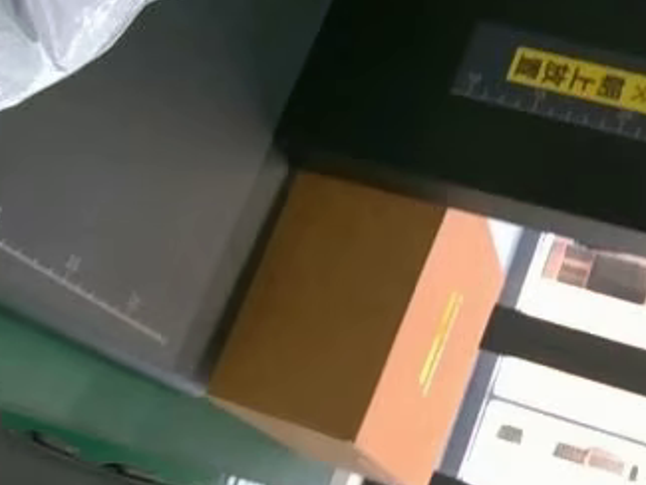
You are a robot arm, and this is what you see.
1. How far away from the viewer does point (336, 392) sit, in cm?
roughly 50.1 cm
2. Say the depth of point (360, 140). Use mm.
roughly 483 mm
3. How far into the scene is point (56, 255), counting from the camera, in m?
roughly 0.377 m
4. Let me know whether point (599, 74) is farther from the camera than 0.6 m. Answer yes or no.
no
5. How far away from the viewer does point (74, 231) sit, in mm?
roughly 382 mm
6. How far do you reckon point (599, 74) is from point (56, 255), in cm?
roughly 27.7 cm
